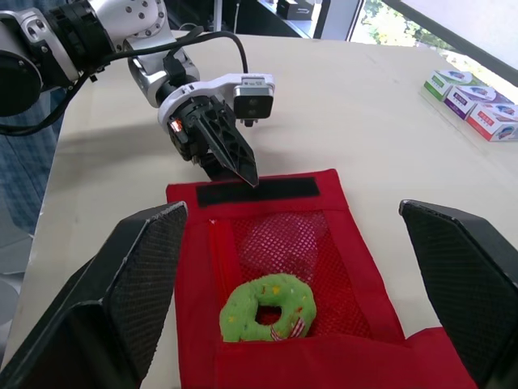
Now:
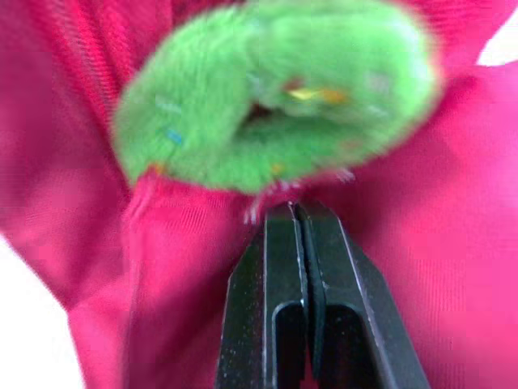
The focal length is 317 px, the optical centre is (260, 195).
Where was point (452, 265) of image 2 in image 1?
out of view
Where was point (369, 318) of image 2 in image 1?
out of view
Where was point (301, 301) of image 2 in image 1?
out of view
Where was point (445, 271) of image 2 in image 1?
out of view
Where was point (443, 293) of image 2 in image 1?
out of view
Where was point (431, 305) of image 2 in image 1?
out of view
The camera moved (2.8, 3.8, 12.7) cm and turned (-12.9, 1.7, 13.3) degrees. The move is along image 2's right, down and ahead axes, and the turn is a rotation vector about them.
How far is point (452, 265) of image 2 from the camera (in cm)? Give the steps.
In image 1: out of view, so can't triangulate
Depth ≈ 7.5 cm
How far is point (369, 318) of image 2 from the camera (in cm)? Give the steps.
In image 1: out of view, so can't triangulate
Depth ≈ 5.5 cm
